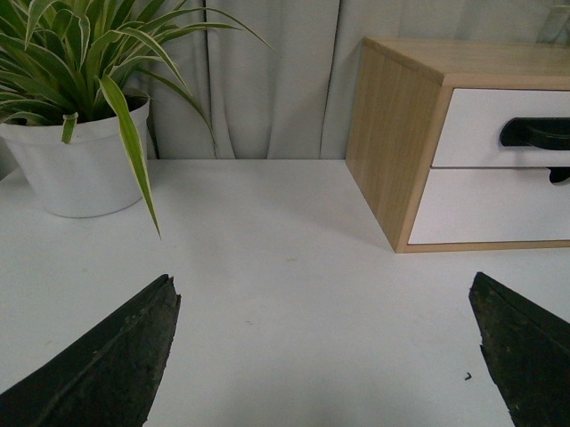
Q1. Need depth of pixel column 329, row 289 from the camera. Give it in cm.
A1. 37.8 cm

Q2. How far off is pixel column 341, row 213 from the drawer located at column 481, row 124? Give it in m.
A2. 0.217 m

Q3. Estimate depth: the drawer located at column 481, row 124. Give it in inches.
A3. 13.3 in

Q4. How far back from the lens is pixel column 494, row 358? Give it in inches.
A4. 3.5 in

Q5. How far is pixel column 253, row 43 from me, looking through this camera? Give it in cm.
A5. 51.7 cm

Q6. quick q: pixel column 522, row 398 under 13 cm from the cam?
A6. yes

